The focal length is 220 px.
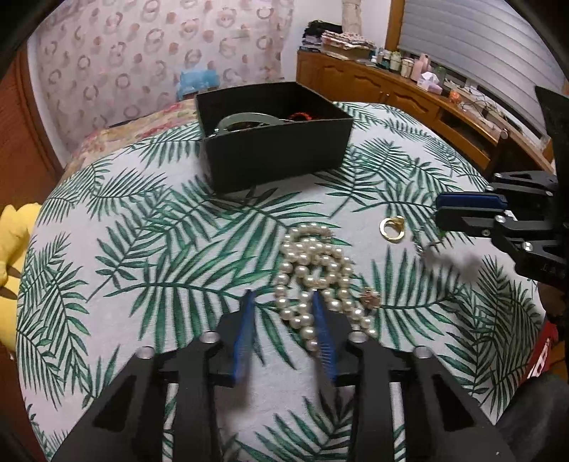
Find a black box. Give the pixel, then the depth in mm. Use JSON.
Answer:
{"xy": [274, 156], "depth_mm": 166}

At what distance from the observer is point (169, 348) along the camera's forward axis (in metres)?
0.107

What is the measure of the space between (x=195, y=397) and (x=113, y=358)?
0.105 metres

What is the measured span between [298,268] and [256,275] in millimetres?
27

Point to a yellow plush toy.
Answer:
(14, 242)

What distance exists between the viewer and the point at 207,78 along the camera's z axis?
1395 mm

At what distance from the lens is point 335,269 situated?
14.0 cm

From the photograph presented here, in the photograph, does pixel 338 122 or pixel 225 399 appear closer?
pixel 225 399

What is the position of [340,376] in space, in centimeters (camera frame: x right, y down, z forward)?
(2.0, 4.7, 6.5)

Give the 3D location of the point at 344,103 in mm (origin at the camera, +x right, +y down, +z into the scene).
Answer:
(107, -247, 323)

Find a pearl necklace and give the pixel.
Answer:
(313, 256)

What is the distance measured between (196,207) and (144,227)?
49 mm

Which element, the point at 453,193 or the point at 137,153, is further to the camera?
the point at 137,153

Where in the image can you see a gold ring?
(391,227)

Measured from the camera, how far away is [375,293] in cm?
13.0

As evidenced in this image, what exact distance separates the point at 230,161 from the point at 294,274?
0.095 meters

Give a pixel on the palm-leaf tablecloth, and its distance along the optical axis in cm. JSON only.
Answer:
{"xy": [142, 249], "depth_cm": 14.4}

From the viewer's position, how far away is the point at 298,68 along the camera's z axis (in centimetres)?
166.5

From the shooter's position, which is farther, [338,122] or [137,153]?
[137,153]

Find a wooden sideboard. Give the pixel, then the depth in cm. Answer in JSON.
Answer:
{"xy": [409, 92], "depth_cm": 90.7}

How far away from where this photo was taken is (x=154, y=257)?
0.141m

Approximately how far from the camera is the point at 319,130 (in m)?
0.158

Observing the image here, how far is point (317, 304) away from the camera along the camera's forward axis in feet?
0.363
